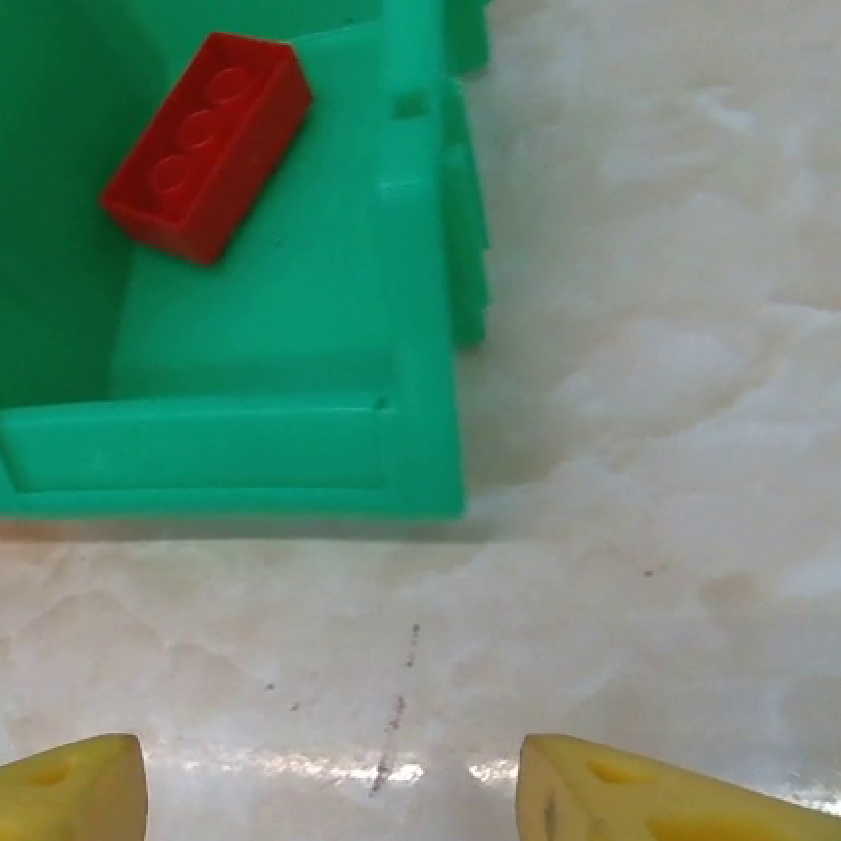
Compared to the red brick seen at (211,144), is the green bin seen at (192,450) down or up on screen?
Down.

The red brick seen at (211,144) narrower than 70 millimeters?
Yes.

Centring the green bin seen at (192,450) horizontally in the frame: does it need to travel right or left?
Right.

